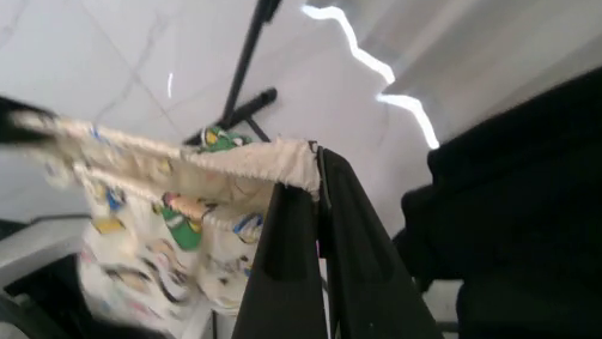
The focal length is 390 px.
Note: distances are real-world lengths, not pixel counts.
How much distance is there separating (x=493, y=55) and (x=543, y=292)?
2.788 ft

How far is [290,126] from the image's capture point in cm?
119.7

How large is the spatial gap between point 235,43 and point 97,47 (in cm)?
40.4

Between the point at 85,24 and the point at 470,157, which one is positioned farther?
the point at 85,24

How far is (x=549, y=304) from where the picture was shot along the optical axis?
0.396 m

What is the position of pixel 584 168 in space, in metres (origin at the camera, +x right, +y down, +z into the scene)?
(0.298, -0.001, 0.421)

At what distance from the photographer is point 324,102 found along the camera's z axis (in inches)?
49.71

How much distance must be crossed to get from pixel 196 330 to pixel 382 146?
82.3 cm

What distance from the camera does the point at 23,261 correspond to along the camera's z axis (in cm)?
65.2

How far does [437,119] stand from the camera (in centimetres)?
133.1

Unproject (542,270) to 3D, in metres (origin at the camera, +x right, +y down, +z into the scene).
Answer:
(0.259, 0.108, 0.426)

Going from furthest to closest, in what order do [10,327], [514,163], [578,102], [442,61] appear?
[442,61]
[514,163]
[578,102]
[10,327]

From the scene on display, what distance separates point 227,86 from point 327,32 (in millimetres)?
422

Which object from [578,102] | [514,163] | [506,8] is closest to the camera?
[578,102]

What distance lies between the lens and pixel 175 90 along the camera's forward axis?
111.3 centimetres

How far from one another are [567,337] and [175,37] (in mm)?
1161

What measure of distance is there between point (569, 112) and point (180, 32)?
1056 millimetres

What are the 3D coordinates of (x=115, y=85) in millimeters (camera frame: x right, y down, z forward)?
(-523, -236, 1063)

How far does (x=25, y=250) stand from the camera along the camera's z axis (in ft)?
2.178

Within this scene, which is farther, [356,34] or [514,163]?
[356,34]

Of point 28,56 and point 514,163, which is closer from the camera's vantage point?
point 514,163

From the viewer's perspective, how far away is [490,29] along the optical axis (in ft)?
3.446

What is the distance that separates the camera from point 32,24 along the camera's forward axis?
3.430 ft
